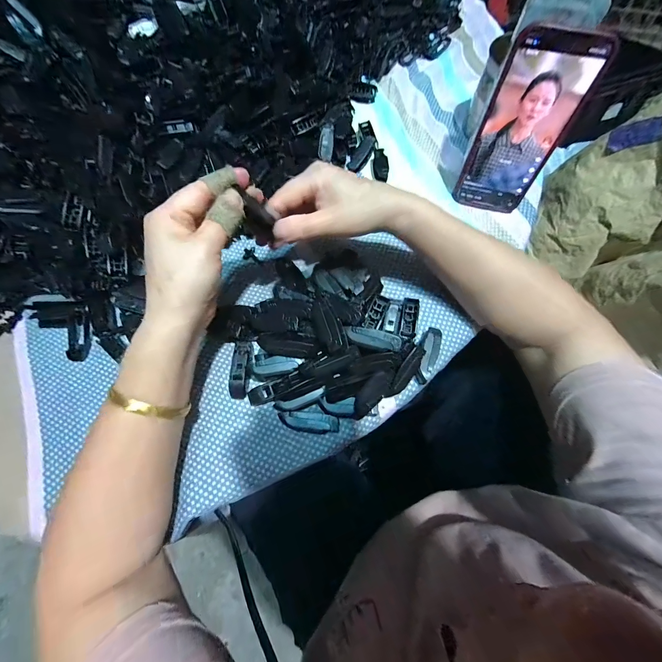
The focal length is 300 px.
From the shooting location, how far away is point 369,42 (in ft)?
1.495

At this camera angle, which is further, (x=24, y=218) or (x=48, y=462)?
(x=24, y=218)

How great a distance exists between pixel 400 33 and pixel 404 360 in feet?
1.742

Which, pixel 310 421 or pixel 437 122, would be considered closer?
pixel 310 421

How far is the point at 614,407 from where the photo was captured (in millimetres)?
217

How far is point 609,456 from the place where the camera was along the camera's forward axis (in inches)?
7.91

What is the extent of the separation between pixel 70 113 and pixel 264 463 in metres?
0.496

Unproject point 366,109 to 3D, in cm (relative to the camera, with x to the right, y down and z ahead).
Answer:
(5.0, -31.5, 43.4)

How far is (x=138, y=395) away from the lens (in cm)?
21.1

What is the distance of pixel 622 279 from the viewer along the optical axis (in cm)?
84.4

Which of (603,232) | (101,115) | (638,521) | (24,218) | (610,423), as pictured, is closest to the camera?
(638,521)

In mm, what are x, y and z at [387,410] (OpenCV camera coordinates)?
(55, 78, 296)

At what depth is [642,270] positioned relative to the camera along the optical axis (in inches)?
31.28

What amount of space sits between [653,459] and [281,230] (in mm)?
289

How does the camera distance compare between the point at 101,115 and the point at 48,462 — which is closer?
the point at 48,462

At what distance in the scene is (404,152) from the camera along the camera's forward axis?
401 millimetres

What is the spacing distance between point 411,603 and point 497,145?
0.425m

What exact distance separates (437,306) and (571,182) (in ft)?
2.807

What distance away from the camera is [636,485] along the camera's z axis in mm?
186

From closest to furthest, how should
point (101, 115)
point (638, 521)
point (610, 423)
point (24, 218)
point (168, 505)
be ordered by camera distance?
1. point (638, 521)
2. point (610, 423)
3. point (168, 505)
4. point (24, 218)
5. point (101, 115)

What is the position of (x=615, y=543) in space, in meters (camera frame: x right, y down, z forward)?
(0.171, 0.128, 0.183)

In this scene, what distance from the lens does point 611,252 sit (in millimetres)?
872

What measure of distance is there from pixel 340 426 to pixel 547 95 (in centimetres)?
35.5
